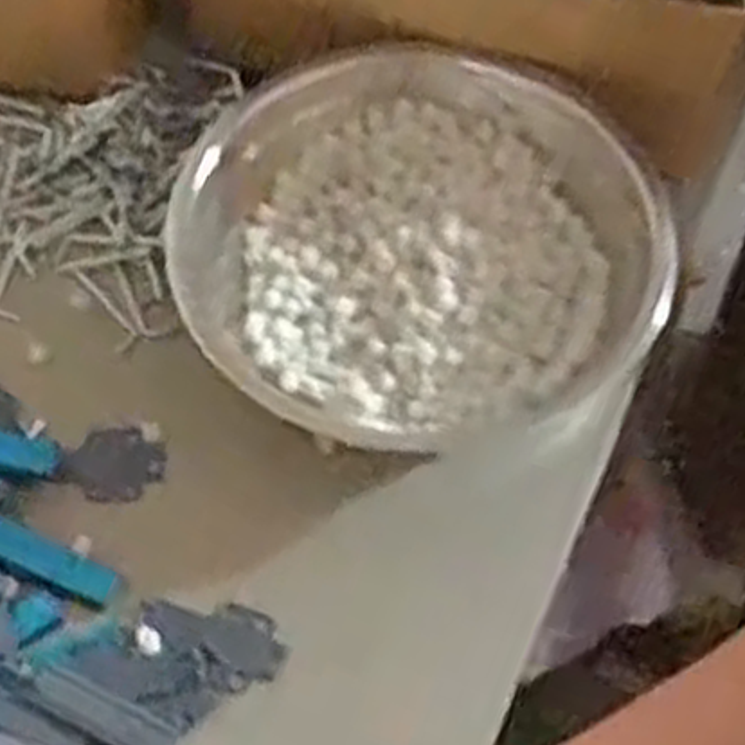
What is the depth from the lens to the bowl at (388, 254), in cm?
73.9
